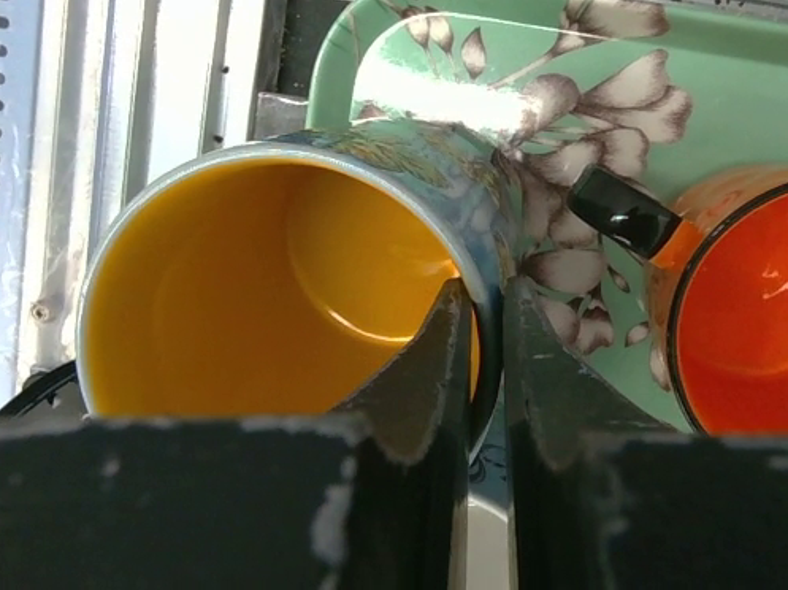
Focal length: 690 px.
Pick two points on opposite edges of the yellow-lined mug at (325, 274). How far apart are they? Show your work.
Actual size ~ 7.6 cm
Endpoints: (97, 252), (500, 291)
Size in the image = sqrt((500 - 97)**2 + (291 - 252)**2) = 405 px
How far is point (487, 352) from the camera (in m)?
0.102
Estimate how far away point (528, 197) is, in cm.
25.9
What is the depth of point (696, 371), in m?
0.242
